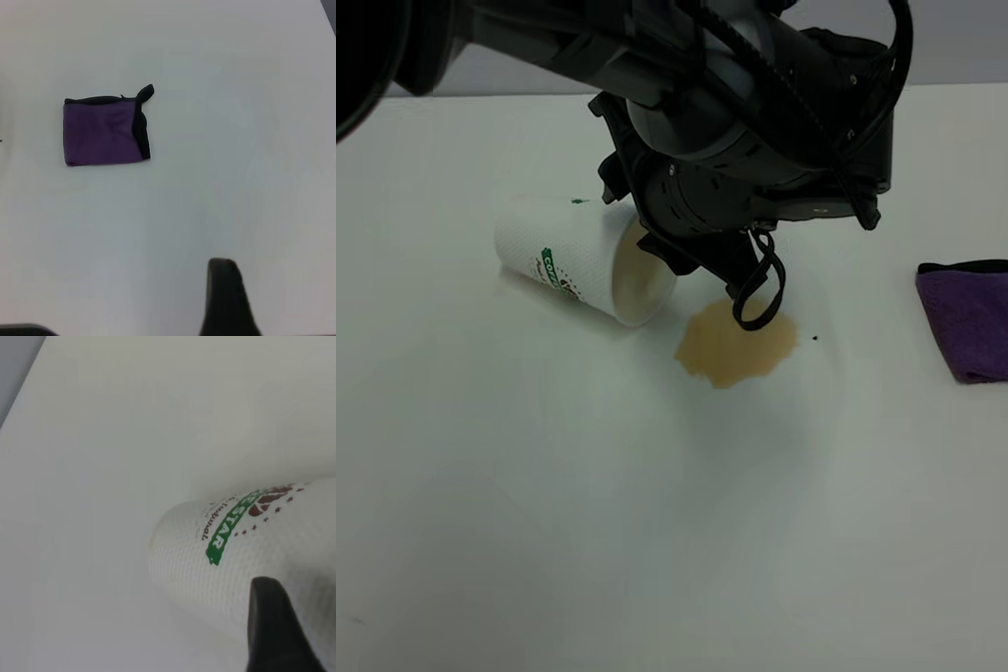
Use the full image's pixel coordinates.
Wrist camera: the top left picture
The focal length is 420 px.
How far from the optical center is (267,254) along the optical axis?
491 mm

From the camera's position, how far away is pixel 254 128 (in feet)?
1.934

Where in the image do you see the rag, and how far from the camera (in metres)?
(104, 131), 0.572 metres

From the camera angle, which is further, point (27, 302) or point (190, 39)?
point (190, 39)

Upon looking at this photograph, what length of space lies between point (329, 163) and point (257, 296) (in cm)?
20.5

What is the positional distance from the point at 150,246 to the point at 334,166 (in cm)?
25.7

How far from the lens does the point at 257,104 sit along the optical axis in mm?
614

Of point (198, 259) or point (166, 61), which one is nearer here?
point (198, 259)

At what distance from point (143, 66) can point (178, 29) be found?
0.101 m

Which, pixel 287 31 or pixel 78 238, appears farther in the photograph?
pixel 287 31

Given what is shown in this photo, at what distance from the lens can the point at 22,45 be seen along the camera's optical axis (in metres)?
0.671

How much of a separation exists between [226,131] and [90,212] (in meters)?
0.215

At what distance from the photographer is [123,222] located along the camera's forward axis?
50.7 centimetres

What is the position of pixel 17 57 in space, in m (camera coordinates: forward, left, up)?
(0.657, 0.235, 0.173)

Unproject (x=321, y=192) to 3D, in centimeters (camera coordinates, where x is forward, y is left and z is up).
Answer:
(53.8, -18.7, -3.0)

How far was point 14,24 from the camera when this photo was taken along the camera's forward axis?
2.296ft

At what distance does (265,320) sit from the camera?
452mm

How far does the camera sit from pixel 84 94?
2.027 ft
